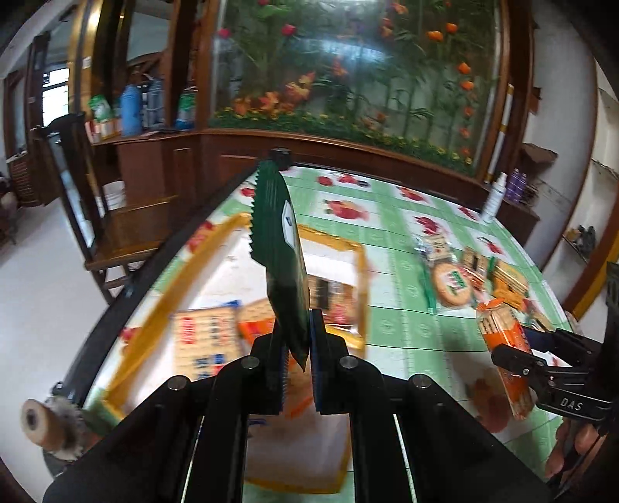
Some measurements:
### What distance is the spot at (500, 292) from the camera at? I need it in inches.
11.7 inches

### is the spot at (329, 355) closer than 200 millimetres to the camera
yes

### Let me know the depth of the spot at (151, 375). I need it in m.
0.162 metres

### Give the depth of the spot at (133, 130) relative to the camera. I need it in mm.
1120 millimetres

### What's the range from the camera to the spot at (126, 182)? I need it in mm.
1255 millimetres

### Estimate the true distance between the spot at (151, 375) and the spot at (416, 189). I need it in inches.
30.3 inches

